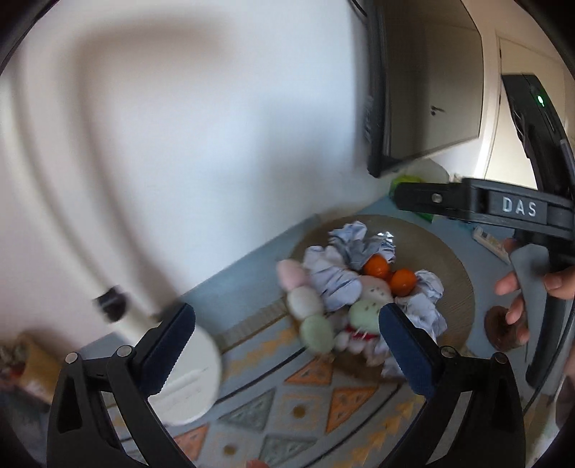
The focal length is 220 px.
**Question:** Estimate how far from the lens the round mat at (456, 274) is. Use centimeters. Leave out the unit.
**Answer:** 26.5

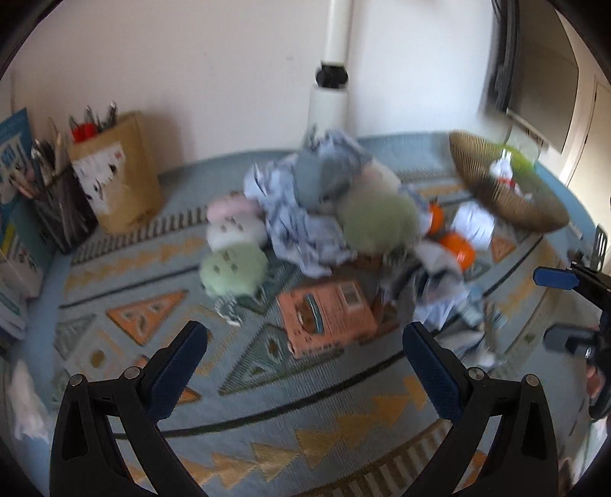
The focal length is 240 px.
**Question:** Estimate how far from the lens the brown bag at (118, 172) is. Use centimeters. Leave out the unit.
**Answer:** 16.5

